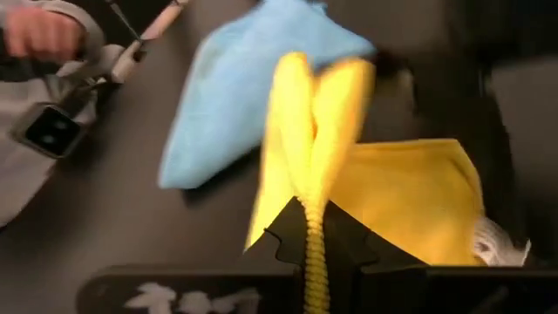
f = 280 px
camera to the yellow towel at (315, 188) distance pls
approx. 9.5 cm

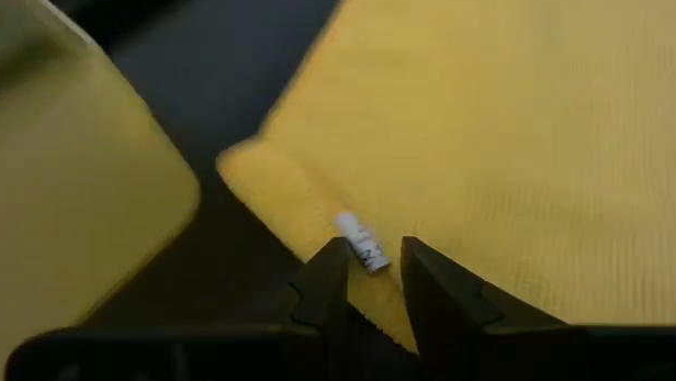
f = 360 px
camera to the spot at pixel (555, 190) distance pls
approx. 11.4 cm

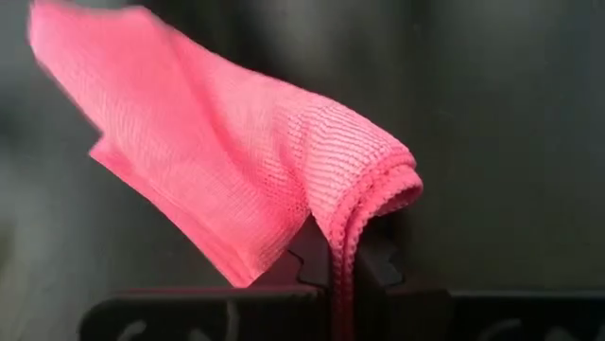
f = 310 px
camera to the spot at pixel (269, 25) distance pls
approx. 18.0 cm

